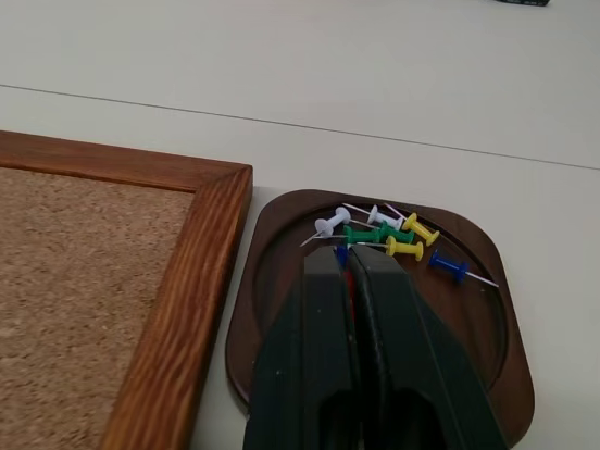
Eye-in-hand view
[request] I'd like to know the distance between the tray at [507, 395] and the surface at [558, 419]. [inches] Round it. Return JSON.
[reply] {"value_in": 1}
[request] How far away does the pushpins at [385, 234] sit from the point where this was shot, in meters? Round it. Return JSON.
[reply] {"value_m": 0.16}
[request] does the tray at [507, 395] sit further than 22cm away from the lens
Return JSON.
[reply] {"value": false}
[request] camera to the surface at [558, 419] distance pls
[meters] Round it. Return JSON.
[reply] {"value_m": 0.14}
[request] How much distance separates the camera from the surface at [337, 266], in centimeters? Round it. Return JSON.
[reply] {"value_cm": 8}
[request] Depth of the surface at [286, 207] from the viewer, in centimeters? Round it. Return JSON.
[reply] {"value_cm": 16}
